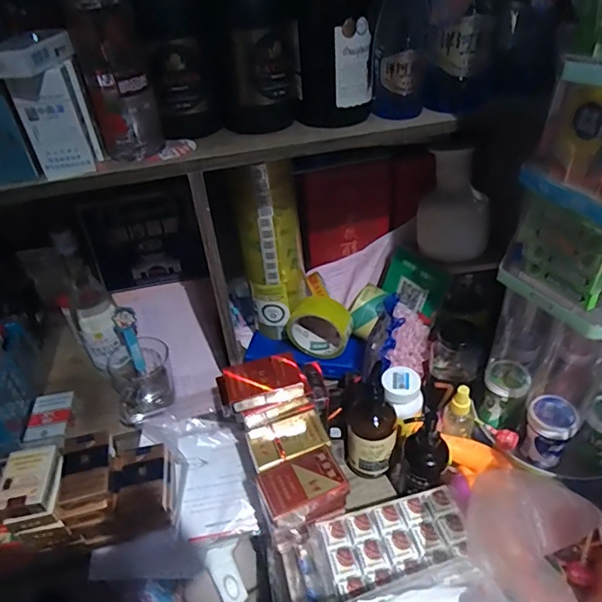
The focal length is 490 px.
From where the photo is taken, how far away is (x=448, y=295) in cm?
73.3

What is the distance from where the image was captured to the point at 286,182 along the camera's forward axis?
2.128 feet

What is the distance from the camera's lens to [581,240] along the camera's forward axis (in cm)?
43.1

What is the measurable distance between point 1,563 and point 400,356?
22.30 inches

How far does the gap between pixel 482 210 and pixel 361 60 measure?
298mm

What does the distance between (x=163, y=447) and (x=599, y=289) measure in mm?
522

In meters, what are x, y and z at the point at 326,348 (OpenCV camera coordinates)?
(0.039, 0.073, 0.751)

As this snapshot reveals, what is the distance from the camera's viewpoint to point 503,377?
619 mm

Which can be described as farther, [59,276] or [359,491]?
[59,276]

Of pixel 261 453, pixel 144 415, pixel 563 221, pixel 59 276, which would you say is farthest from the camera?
pixel 59 276

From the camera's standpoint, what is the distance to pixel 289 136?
0.54m

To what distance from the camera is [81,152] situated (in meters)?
0.47

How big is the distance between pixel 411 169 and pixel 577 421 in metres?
0.41

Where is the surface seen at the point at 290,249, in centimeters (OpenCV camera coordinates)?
(-1.5, -7.3, 70.6)

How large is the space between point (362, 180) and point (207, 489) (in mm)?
489

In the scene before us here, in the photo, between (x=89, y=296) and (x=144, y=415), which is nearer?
(x=144, y=415)

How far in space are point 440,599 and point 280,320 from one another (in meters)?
0.43

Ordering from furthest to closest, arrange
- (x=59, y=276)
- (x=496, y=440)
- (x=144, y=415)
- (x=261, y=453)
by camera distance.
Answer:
(x=59, y=276) → (x=144, y=415) → (x=496, y=440) → (x=261, y=453)

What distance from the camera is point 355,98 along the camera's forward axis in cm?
52.3

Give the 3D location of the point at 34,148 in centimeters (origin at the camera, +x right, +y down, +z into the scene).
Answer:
(-25.1, -14.4, 46.6)

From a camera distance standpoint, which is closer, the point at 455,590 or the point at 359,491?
the point at 455,590

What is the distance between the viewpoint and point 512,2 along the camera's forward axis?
0.57m

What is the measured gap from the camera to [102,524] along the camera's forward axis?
581mm
